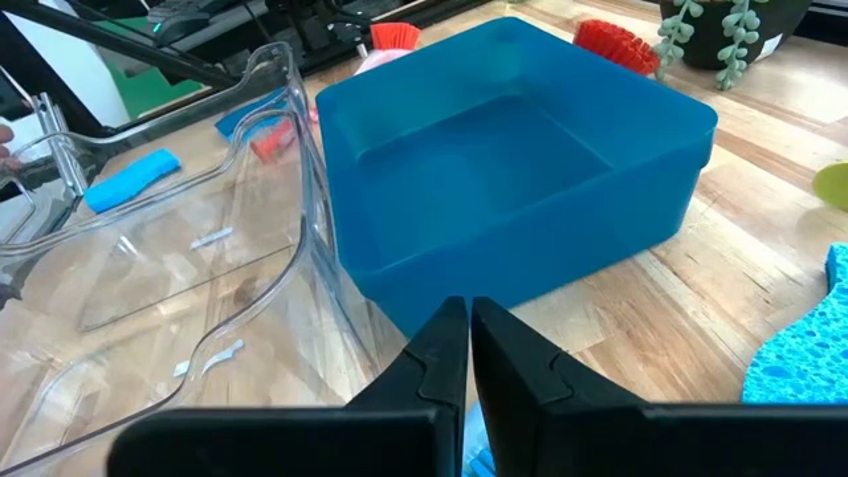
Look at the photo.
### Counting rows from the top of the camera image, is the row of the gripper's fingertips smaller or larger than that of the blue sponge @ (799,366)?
smaller

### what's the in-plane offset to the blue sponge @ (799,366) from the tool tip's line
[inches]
right 5.1 inches; down 1.9 inches

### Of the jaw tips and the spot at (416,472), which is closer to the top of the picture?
the jaw tips

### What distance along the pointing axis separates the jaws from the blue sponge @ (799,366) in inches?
1.5 inches

